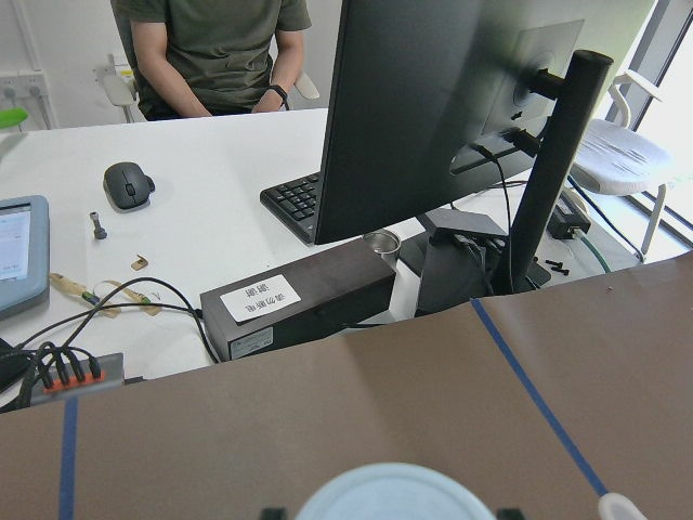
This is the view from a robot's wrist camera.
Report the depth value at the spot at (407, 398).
Roughly 45.4 cm.

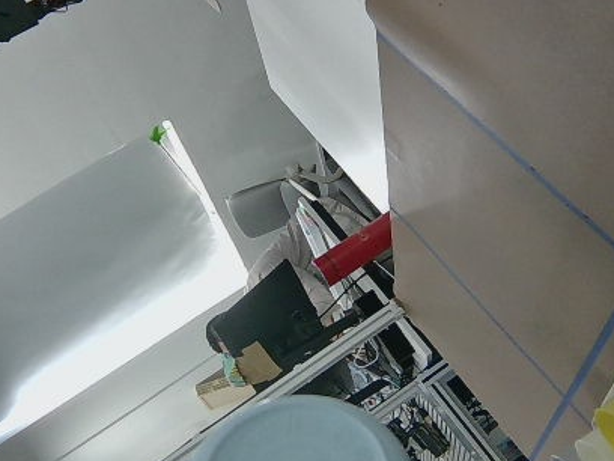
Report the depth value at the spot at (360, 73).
Roughly 122.7 cm.

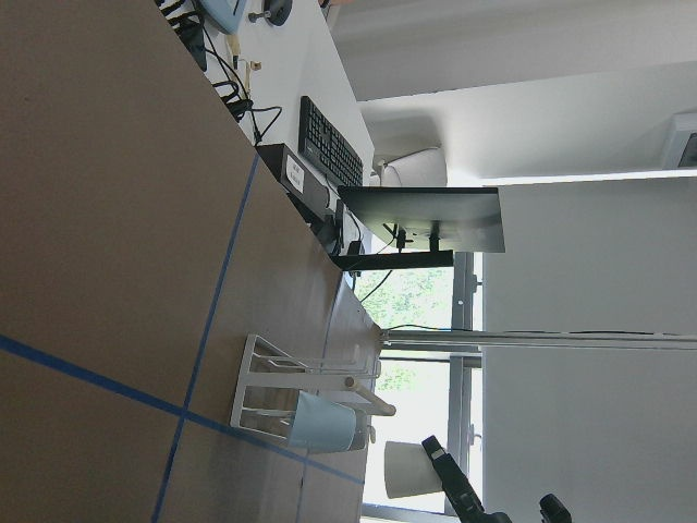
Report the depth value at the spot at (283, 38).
Roughly 111.0 cm.

